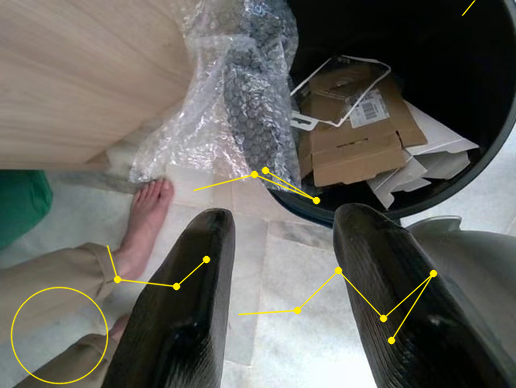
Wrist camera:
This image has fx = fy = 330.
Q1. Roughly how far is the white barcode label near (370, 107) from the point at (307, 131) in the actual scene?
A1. 9.3cm

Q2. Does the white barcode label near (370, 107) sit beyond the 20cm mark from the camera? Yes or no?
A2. Yes

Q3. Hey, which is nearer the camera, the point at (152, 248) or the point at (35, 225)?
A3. The point at (152, 248)

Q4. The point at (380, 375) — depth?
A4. 6.9cm

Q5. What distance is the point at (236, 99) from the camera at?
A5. 35.4cm

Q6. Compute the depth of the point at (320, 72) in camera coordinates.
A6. 54.6cm

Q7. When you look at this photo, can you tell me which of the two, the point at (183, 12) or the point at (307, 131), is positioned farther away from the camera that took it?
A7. The point at (307, 131)

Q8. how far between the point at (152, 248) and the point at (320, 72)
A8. 49.8cm

